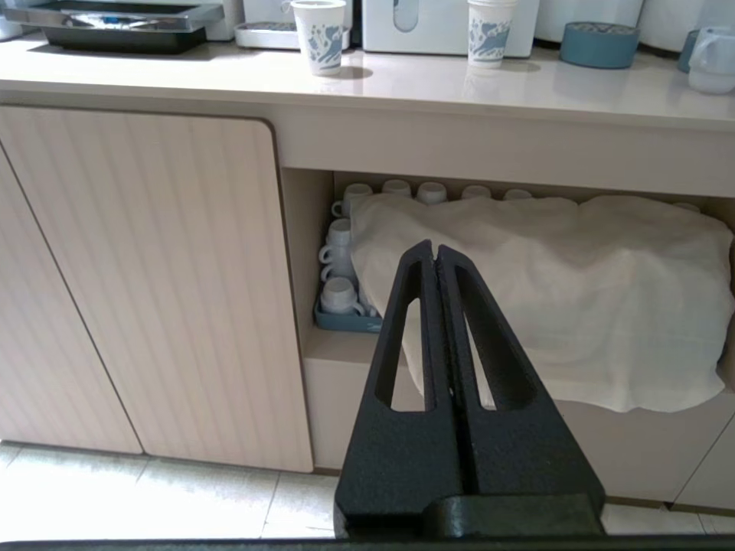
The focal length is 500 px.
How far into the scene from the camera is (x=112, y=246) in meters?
0.821

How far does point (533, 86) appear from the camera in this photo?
0.684 m

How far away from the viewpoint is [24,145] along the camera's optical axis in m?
0.736

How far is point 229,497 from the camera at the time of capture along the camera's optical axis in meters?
1.138

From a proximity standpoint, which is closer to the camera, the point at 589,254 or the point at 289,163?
the point at 289,163

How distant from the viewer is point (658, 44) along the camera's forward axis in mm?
834

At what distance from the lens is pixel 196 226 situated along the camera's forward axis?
2.545ft

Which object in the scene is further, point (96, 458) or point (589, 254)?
point (96, 458)

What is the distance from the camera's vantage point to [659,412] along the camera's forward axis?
89.6cm

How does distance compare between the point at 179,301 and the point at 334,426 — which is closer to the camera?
the point at 179,301

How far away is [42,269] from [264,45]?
53.8 centimetres

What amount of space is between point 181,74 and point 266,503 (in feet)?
2.954

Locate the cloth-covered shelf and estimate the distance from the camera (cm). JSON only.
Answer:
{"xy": [543, 291], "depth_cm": 88.0}

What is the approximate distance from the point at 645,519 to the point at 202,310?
41.31 inches

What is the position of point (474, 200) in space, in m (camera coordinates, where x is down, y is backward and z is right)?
(-0.152, -0.991, 0.215)

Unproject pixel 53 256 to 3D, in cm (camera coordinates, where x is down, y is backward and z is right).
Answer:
(-3.1, -85.5, -52.5)

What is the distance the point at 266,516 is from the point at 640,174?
3.292 ft

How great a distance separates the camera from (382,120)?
650 millimetres
